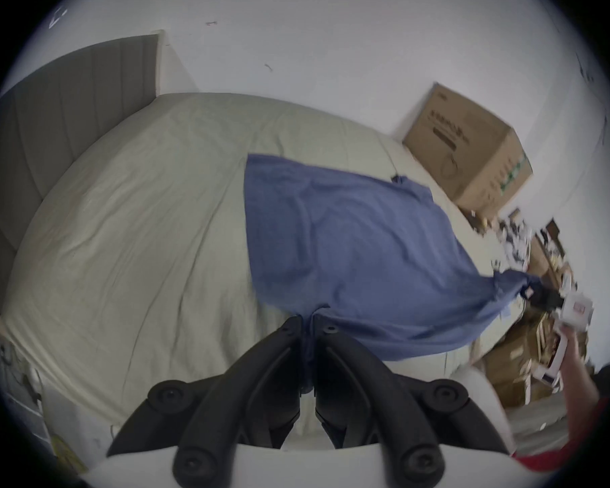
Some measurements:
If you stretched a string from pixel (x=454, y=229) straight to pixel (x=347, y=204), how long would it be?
19.2 inches
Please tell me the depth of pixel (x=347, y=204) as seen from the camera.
16.0 inches
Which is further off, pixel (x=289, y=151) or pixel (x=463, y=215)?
pixel (x=463, y=215)
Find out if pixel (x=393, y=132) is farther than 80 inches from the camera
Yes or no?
no
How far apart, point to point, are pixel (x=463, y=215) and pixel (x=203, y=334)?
42.0 inches
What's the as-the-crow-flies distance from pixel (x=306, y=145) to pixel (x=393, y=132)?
34.0 inches
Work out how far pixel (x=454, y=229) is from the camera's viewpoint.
22.3 inches
